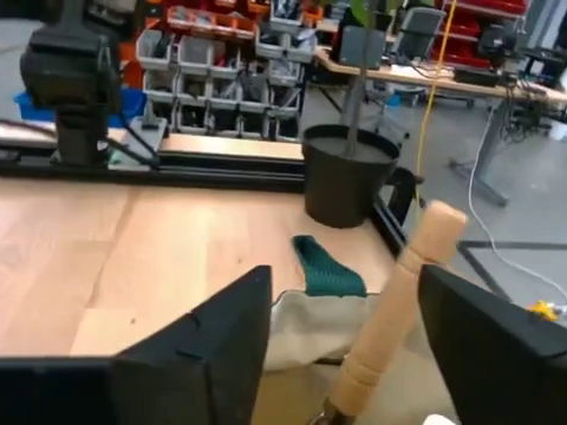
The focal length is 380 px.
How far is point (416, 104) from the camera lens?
4223mm

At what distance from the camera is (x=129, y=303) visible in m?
0.326

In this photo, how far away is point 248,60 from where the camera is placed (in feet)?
6.776

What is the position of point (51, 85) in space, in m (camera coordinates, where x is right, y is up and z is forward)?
(-0.242, 0.133, 0.412)

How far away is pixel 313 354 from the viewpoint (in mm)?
156

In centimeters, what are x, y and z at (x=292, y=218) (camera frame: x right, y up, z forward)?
(1.2, -0.8, 47.6)

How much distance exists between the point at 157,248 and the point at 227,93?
1.833 m

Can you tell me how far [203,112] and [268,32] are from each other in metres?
0.542

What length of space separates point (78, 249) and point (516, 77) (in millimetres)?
2838

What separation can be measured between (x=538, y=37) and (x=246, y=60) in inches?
161.57

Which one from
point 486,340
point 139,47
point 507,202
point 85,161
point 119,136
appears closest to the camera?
point 486,340

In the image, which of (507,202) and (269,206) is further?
(507,202)

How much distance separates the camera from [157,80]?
79.71 inches

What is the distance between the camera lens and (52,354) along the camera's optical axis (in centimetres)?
27.7

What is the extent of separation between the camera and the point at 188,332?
2.65 inches

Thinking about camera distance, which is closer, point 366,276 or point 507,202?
point 366,276

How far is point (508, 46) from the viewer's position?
11.281 feet

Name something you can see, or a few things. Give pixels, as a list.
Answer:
- upright wooden handle [392,313]
